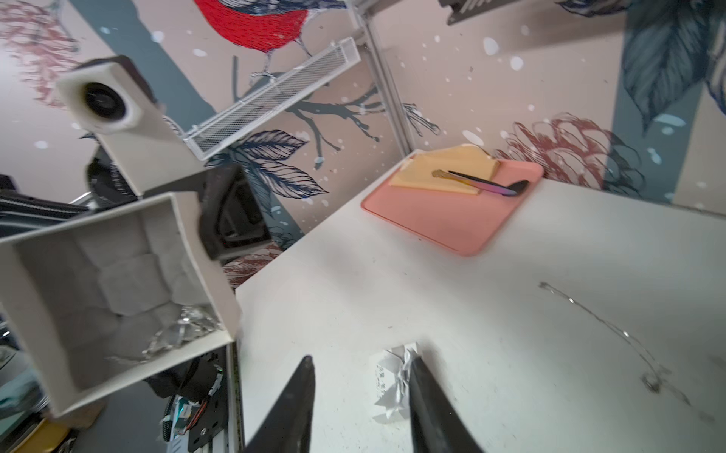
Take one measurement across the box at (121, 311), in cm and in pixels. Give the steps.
True size ≈ 7.5 cm
Edges: (85, 216), (146, 377)
Apparent size = √((146 - 85)² + (377 - 216)²) = 172 px
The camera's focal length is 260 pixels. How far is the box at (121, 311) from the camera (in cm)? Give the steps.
Depth = focal length × true size / apparent size = 260 × 7.5 / 172 = 11.3 cm
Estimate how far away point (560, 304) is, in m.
0.345
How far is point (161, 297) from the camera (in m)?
0.126
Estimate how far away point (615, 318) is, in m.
0.308
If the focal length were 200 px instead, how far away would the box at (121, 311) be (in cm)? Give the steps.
Depth = focal length × true size / apparent size = 200 × 7.5 / 172 = 8.7 cm
